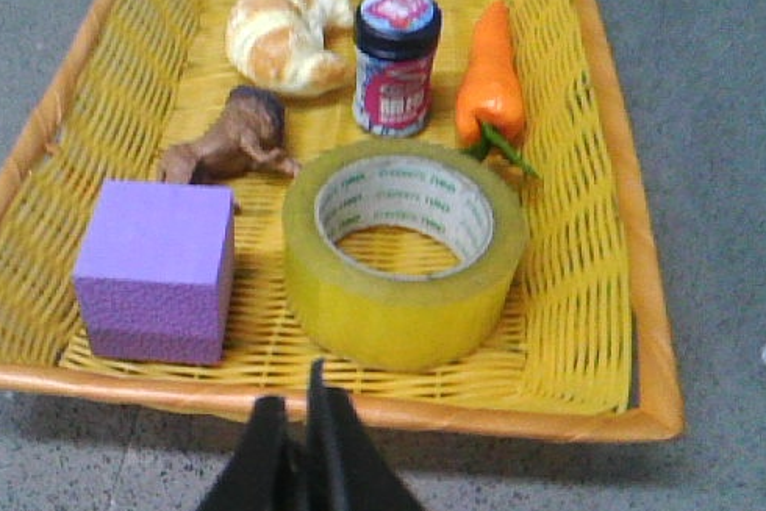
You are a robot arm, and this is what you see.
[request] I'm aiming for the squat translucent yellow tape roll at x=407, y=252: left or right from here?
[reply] right
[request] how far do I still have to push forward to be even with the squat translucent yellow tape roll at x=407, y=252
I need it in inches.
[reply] 10.9 in
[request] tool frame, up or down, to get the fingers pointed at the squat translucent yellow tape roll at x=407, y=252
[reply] down
